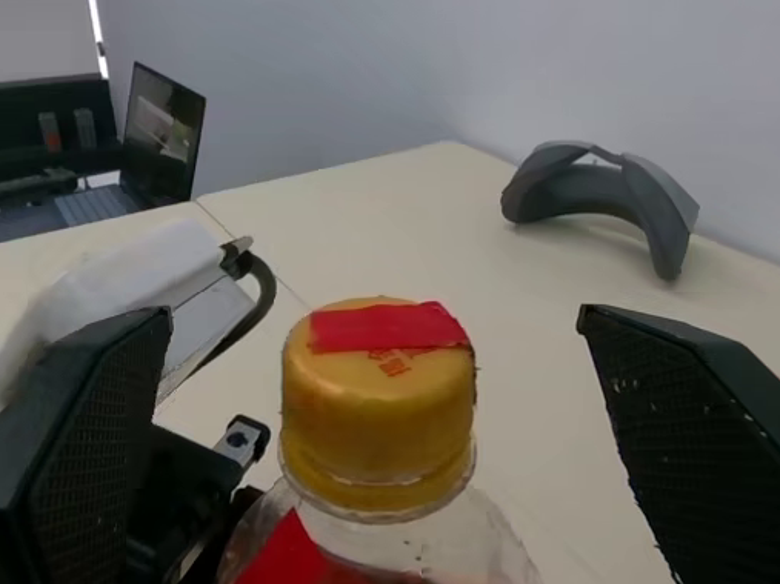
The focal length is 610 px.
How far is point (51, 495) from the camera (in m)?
0.062
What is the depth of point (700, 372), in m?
0.072
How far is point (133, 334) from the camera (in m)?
0.083
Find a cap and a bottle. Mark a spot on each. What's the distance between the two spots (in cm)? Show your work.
Cap: at (376, 440), depth ≈ 7.6 cm
Bottle: at (410, 552), depth ≈ 9.0 cm
Offset across the image ≈ 2.2 cm
Depth offset = 9.0 - 7.6 = 1.4 cm
Distance = √(offset across the image² + depth offset²) = √(2.2² + 1.4²) = 2.6 cm
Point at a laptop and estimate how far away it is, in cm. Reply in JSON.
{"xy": [163, 122], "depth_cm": 90.7}
